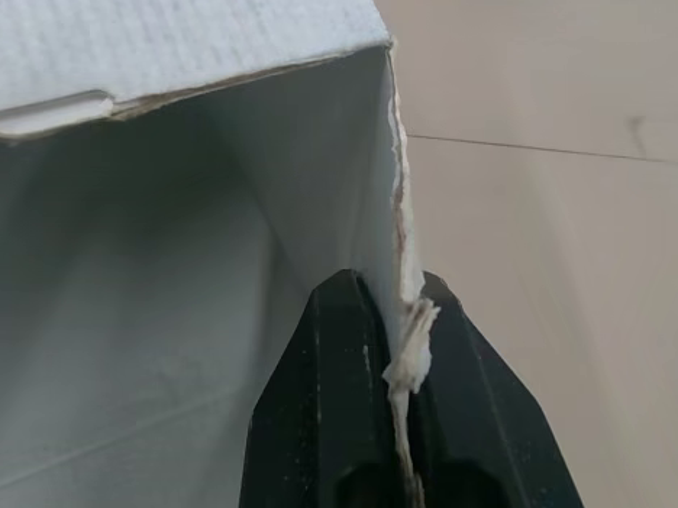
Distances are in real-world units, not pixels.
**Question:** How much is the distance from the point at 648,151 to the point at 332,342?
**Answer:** ~210 mm

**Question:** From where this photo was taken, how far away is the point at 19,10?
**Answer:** ~63 mm

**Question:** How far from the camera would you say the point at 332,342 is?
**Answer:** ~68 mm

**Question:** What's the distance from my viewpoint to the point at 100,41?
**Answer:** ~62 mm

